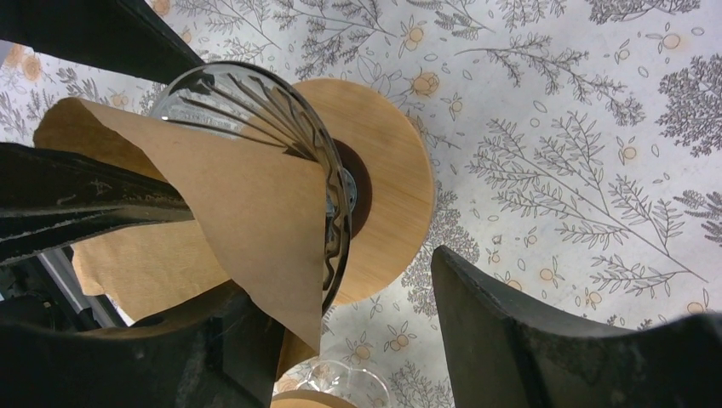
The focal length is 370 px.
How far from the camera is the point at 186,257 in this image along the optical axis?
6.22 inches

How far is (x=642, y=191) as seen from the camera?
0.784 ft

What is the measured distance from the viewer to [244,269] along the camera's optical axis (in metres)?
0.095

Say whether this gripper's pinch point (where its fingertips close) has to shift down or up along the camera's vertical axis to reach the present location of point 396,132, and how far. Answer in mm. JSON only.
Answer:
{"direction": "up", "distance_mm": 55}

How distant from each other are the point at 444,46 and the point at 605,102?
11.7 centimetres

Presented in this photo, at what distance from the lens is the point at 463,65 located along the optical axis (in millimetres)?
270

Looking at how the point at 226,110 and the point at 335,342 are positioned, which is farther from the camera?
the point at 335,342

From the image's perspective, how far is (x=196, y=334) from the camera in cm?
6.5

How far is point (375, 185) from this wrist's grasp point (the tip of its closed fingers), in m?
0.046

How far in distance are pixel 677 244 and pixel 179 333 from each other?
0.950ft

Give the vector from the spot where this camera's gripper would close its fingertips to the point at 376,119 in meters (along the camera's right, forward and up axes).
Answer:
(0.007, 0.033, 0.062)

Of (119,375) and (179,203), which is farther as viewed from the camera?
(179,203)

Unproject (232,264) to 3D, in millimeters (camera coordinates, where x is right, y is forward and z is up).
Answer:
(-33, 92, -14)

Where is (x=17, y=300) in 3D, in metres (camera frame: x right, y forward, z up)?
(-0.376, 0.395, -0.100)

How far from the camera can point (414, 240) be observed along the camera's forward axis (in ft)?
0.591

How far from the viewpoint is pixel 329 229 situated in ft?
0.401

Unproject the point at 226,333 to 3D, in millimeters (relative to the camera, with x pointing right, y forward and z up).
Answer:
(-29, 77, -26)

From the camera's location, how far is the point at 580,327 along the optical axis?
67mm

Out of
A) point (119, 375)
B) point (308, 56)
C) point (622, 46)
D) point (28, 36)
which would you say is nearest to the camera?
point (119, 375)

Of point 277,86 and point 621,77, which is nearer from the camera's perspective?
point 277,86

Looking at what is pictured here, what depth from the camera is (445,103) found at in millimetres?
275

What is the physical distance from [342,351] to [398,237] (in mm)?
172

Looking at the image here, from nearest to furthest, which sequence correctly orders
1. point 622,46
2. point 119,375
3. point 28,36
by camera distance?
point 119,375 < point 28,36 < point 622,46

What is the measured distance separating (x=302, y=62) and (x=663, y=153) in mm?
271

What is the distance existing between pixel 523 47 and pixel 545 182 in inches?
3.79

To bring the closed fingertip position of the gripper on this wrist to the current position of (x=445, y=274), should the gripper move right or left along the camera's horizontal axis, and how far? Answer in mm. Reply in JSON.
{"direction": "right", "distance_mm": 28}

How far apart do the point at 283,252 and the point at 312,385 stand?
0.858 ft
